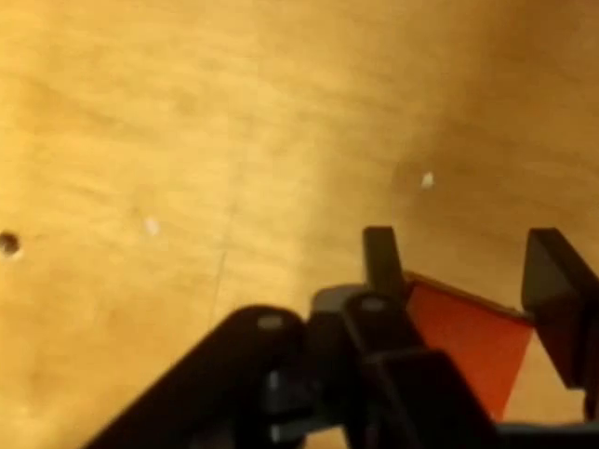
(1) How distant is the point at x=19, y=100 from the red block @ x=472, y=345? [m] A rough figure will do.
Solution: roughly 0.18 metres
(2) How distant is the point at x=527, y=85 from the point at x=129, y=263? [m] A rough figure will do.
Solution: roughly 0.16 metres
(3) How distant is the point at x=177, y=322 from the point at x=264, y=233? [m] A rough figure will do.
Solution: roughly 0.05 metres
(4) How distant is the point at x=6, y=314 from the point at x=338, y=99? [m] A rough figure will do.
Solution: roughly 0.15 metres
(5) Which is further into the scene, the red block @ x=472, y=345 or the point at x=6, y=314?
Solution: the point at x=6, y=314
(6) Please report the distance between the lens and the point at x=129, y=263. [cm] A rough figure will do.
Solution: roughly 26 centimetres
